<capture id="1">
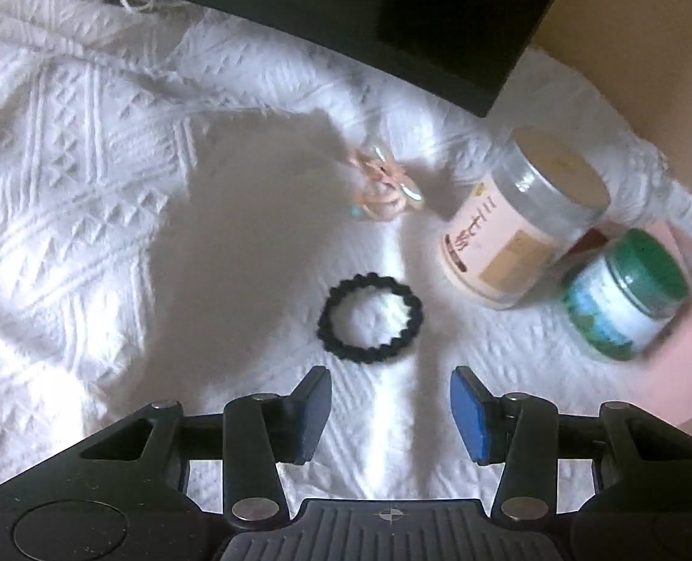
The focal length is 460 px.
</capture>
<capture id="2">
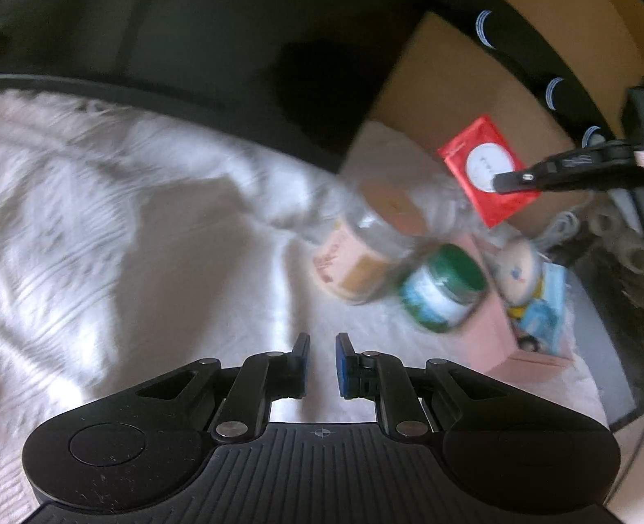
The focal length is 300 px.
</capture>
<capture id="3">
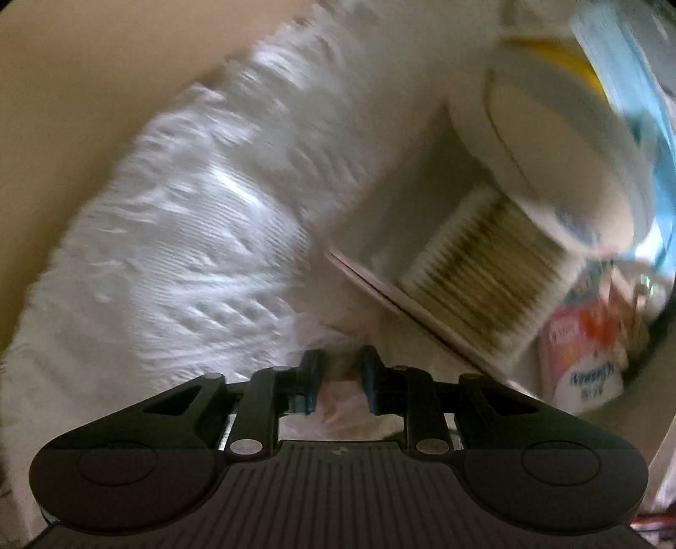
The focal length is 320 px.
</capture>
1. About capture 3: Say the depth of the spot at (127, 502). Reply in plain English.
Roughly 3.7 centimetres from the viewpoint.
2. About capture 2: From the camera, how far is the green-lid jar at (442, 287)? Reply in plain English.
Looks like 28.2 centimetres.
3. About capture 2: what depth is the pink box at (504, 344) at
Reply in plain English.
Somewhere near 28.7 centimetres.
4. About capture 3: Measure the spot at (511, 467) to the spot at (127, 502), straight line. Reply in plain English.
Close to 7.7 centimetres.
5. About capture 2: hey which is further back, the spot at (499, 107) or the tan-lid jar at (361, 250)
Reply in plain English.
The spot at (499, 107) sits farther back.
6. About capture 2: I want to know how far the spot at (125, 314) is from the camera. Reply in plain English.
Looks like 16.8 centimetres.
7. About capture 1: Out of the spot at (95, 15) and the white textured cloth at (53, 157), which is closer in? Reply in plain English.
The white textured cloth at (53, 157) is in front.
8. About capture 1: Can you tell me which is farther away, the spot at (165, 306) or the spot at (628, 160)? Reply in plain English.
The farther one is the spot at (628, 160).
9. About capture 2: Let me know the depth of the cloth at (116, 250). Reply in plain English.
Around 17.7 centimetres.
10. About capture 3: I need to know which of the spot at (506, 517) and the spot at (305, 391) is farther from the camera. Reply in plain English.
The spot at (305, 391) is further.
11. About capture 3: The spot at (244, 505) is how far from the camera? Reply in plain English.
I'd say 4.4 centimetres.
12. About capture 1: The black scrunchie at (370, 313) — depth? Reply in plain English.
Roughly 25.4 centimetres.
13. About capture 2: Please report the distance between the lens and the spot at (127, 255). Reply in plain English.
About 18.1 centimetres from the camera.
